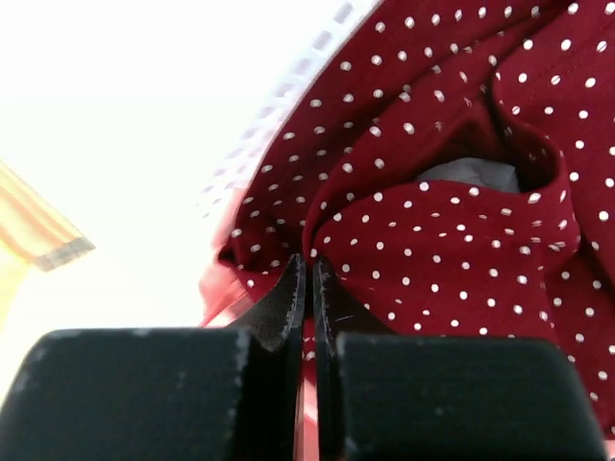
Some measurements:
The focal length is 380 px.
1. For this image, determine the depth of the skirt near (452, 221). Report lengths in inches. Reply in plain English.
The camera is separated from the skirt near (452, 221) by 7.0in.
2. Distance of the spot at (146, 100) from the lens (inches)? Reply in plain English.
From the lens, the spot at (146, 100) is about 11.1in away.
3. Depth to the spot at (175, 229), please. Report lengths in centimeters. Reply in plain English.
Seen from the camera, the spot at (175, 229) lies at a depth of 31.1cm.
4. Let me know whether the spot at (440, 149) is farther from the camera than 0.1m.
yes
